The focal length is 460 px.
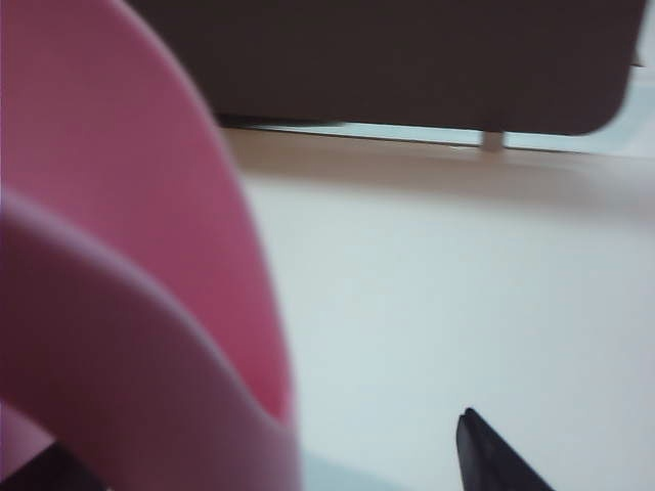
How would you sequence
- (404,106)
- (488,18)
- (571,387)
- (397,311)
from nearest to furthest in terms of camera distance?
1. (571,387)
2. (397,311)
3. (488,18)
4. (404,106)

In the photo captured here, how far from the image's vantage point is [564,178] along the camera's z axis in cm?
40.4

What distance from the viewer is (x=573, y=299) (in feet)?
0.948

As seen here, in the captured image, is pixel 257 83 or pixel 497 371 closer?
pixel 497 371

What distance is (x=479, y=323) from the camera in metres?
0.280

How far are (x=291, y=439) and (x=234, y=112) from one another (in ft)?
1.345

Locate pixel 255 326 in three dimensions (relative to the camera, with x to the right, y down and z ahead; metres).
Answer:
(-0.049, 0.052, 0.294)

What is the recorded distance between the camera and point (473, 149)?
46.4 cm

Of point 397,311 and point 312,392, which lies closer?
point 312,392

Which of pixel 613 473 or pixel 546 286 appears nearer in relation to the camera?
pixel 613 473

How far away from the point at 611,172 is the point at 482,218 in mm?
134

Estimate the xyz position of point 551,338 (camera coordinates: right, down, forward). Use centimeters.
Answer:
(12.4, 5.4, 26.7)

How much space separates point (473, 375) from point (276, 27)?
14.56 inches

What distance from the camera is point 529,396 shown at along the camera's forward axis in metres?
0.239

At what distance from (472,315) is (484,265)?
50mm

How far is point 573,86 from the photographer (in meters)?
0.390

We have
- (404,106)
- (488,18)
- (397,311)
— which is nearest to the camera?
(397,311)

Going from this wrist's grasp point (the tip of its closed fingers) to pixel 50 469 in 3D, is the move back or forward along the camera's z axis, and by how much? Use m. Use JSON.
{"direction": "back", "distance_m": 0.019}

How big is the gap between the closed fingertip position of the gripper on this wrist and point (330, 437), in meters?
0.148

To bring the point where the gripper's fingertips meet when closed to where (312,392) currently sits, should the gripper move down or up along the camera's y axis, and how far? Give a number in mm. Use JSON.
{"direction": "down", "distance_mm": 44}

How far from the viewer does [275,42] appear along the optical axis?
1.522ft

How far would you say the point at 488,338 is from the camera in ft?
0.889

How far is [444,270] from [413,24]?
0.225 meters

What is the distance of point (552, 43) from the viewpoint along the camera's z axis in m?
0.377

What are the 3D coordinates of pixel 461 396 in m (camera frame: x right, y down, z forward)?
(0.066, 0.079, 0.242)

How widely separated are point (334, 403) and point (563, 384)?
0.119m

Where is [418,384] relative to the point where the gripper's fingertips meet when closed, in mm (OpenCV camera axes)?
(54, 38, 155)
